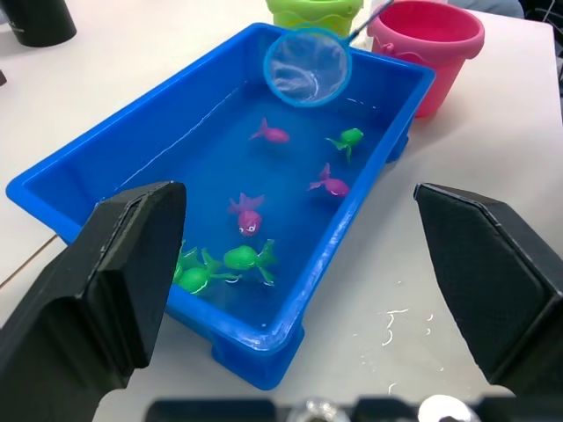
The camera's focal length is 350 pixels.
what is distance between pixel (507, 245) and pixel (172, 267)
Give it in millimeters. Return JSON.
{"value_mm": 72}
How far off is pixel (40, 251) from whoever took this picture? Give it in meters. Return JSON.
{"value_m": 0.250}
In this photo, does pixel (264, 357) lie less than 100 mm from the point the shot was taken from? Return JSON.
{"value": false}
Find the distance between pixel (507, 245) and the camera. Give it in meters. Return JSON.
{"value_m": 0.064}
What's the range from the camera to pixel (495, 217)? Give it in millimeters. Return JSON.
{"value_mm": 70}
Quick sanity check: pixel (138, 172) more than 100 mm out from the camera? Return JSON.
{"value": true}
